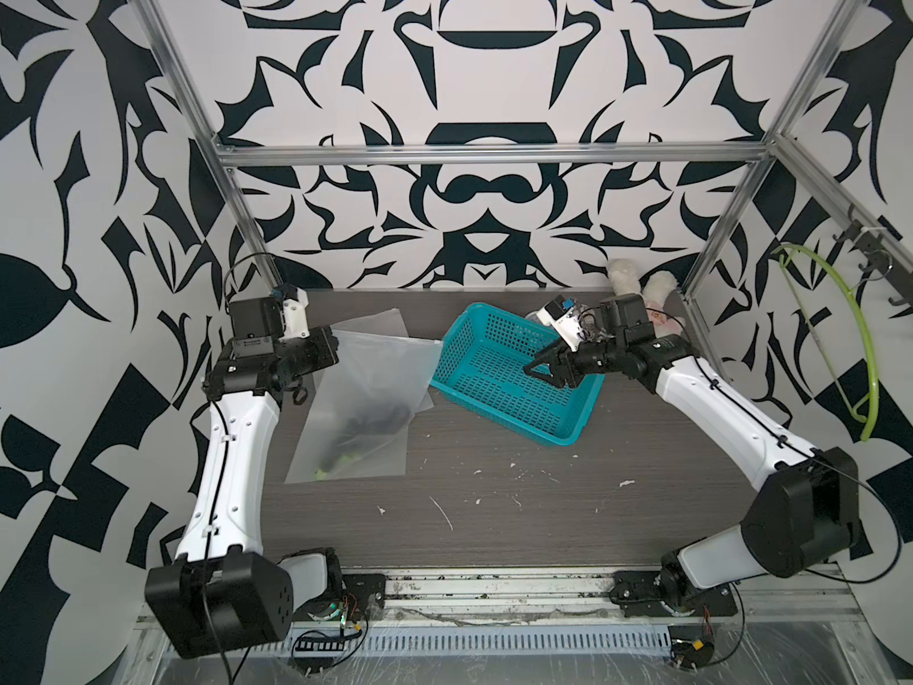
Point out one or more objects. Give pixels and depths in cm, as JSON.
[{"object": "green tube hoop", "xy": [794, 248], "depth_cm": 84.7}]
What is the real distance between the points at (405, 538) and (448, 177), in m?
0.78
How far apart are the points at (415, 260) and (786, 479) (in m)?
0.95
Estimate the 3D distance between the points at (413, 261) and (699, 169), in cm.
73.1
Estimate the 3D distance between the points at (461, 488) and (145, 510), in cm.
66.4
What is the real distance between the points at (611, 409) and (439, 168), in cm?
67.8
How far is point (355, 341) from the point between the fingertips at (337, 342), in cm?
3.2
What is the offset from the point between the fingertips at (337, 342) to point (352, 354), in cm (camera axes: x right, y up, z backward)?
1.7, -2.3, -3.8
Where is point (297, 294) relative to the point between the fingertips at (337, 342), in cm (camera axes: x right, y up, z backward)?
-4.1, 7.8, 7.9
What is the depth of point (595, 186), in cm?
102.1
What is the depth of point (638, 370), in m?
0.60
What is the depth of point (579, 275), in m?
1.23
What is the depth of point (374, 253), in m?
1.17
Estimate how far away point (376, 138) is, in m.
0.92
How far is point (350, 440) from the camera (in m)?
0.84
